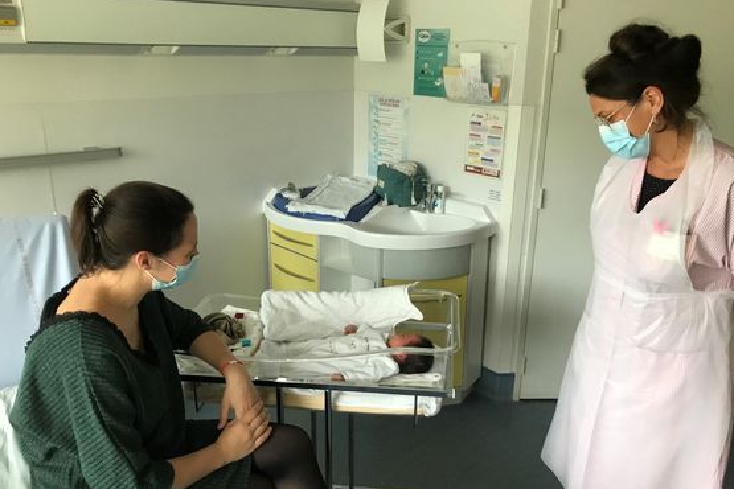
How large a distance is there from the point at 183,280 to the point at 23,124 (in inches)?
47.4

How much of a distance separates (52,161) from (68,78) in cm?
30

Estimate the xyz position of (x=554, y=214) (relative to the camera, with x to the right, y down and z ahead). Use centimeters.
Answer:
(77, -12, 258)

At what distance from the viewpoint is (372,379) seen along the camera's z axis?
4.92 feet

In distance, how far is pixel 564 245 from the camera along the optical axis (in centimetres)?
263

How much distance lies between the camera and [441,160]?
2855 mm

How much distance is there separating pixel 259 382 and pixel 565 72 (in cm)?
168

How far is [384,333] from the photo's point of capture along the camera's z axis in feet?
5.54

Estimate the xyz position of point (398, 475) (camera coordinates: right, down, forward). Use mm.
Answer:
(119, 865, 2390)

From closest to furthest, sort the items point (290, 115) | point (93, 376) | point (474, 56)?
point (93, 376) → point (474, 56) → point (290, 115)

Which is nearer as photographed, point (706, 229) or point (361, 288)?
point (706, 229)

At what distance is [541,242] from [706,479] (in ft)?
3.96

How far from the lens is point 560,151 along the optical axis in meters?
2.50

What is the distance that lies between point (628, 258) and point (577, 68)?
3.72 ft

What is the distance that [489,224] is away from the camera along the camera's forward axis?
2.64m

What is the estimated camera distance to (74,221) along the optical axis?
1.27 meters

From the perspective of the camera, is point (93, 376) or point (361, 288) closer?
point (93, 376)

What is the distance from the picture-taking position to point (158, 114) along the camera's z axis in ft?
8.24

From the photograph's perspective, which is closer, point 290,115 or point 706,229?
point 706,229

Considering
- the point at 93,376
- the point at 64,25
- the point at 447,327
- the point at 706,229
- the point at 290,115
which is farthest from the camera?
the point at 290,115

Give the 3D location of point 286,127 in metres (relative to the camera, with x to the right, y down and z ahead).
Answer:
(-0.37, -0.54, 2.95)

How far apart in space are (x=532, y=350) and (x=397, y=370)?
145cm

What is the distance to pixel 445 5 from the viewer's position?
2.65 metres
